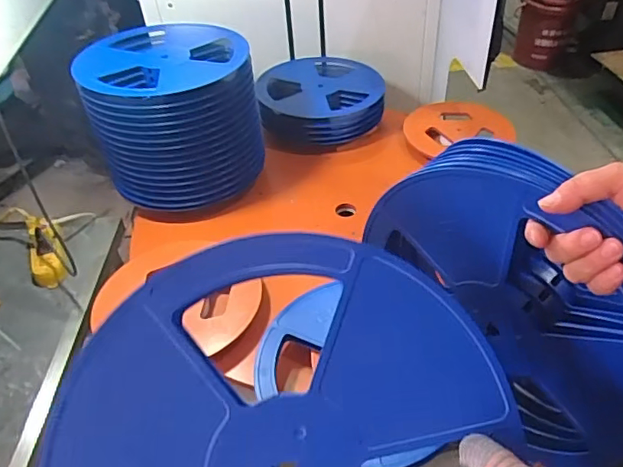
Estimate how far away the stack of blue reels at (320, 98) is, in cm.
129.2
